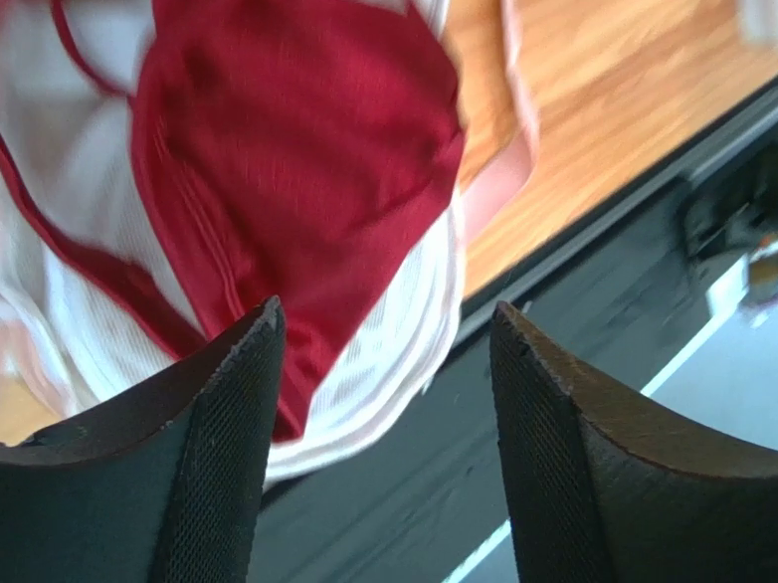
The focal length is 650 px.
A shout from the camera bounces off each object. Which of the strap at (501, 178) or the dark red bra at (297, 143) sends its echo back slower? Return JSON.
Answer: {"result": "the strap"}
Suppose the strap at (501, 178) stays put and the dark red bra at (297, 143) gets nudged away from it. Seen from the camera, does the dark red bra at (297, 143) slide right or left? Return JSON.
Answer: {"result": "left"}
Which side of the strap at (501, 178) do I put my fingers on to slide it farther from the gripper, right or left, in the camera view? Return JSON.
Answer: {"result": "left"}
